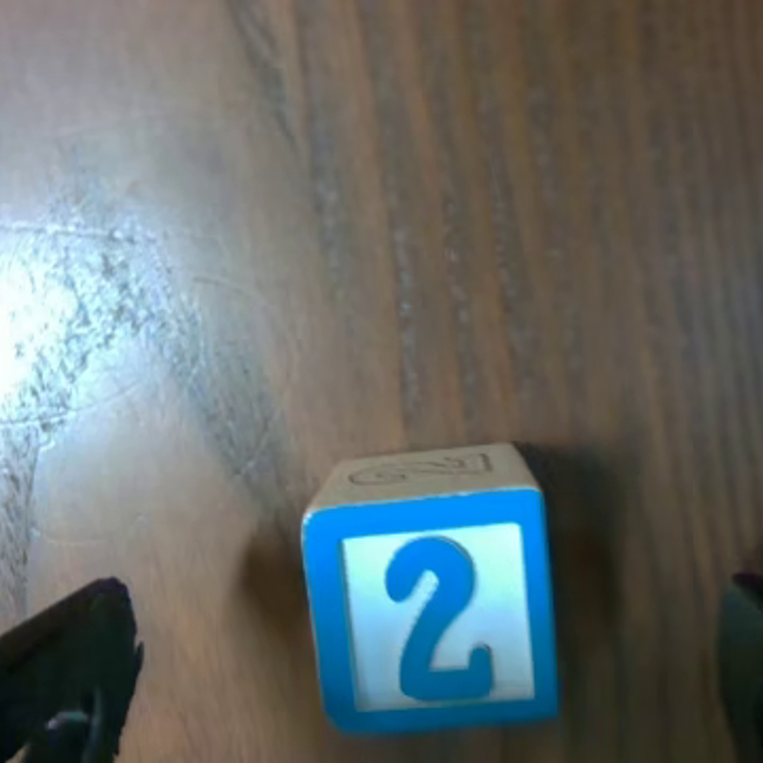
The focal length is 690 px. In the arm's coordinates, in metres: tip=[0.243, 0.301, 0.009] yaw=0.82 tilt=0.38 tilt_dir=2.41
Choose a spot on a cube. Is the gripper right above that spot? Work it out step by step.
Cube: pixel (424, 541)
Spot straight below the gripper: (414, 630)
Error right in the picture ≈ 0.001 m
Error up in the picture ≈ 0.016 m
Picture right, in the arm's axes = (cos(yaw), sin(yaw)) = (cos(0.82), sin(0.82)) = (0.682, 0.731)
Picture up, in the arm's axes = (-sin(yaw), cos(yaw)) = (-0.731, 0.682)
Move = error right × picture right + error up × picture up = 0.001 × (0.682, 0.731) + 0.016 × (-0.731, 0.682) = (-0.011, 0.012) m
New position = tip + move = (0.243, 0.301) + (-0.011, 0.012) = (0.232, 0.313) m
Distance to move = √((-0.011)² + 0.012²) = 0.016 m
Lined up (within 0.02 m)? 0.016 < 0.02, so yes
